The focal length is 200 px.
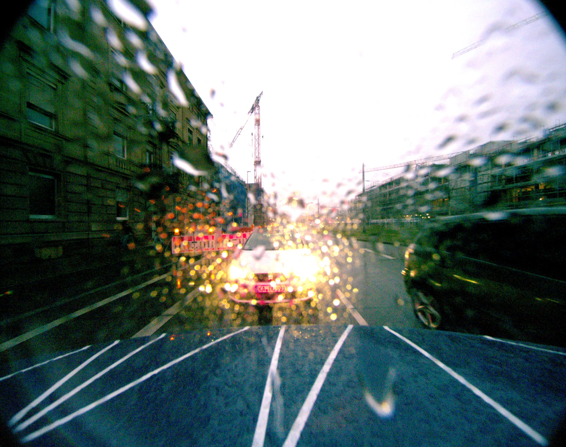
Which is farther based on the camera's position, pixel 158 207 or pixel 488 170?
pixel 488 170

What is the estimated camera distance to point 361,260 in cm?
833

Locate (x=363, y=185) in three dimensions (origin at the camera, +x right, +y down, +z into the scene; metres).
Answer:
(10.88, -5.55, 27.31)

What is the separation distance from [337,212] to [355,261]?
35.9m

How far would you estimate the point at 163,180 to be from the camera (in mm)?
15407

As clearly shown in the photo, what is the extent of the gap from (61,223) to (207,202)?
51.5 feet

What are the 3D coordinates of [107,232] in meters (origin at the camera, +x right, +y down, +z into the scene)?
(-9.26, 0.34, 10.40)

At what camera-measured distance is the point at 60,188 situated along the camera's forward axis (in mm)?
8428

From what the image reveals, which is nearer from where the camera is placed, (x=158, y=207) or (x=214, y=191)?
(x=158, y=207)

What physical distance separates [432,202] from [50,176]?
8001 cm

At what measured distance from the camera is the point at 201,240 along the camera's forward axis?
421 inches

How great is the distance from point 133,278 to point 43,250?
463 centimetres

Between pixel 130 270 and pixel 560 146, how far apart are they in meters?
66.3

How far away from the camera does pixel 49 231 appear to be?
7.94 m

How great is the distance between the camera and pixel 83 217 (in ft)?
30.5

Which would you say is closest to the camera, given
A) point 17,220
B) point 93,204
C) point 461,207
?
point 17,220

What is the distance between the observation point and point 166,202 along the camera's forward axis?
15.7m

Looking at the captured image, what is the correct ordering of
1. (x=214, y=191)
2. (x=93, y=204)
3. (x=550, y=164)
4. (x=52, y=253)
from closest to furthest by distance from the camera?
(x=52, y=253) → (x=93, y=204) → (x=214, y=191) → (x=550, y=164)

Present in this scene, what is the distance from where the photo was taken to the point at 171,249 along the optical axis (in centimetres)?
1100

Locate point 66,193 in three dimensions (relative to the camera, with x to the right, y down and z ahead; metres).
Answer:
(-9.39, -1.40, 8.56)

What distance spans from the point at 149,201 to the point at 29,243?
784 centimetres

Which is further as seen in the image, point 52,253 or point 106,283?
point 52,253

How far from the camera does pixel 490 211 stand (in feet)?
148
